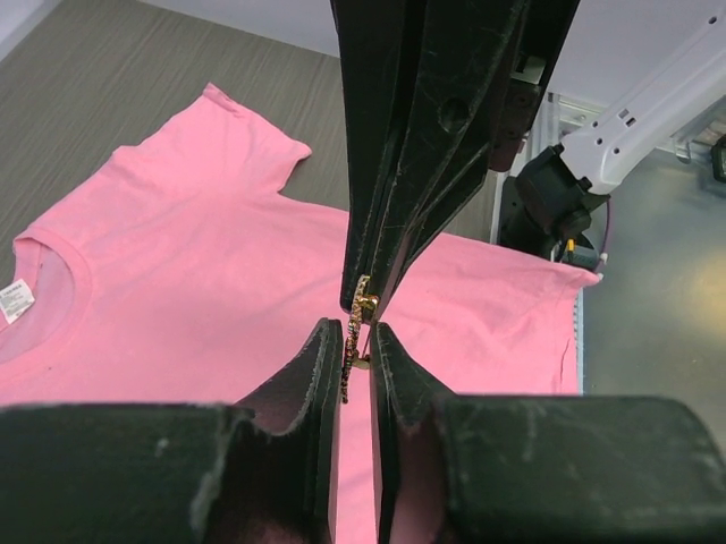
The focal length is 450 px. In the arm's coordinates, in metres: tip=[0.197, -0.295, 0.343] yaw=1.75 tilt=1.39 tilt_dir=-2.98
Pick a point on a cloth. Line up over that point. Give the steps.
Cloth: pixel (179, 278)
Going straight down, the gripper lands at: (354, 328)
Error right in the picture ≈ -0.165 m
Error up in the picture ≈ 0.180 m
Picture right, in the arm's axes = (cos(yaw), sin(yaw)) = (cos(1.75), sin(1.75)) = (-0.178, 0.984)
Picture up, in the arm's axes = (-sin(yaw), cos(yaw)) = (-0.984, -0.178)
Move = error right · picture right + error up · picture up = -0.165 · (-0.178, 0.984) + 0.180 · (-0.984, -0.178) = (-0.148, -0.194) m
Goal = tip + move = (0.197, -0.295) + (-0.148, -0.194) = (0.049, -0.489) m
Distance to move = √((-0.148)² + (-0.194)²) = 0.244 m
Lined up before the move (within 0.02 m)? 0.244 ≥ 0.02, so no
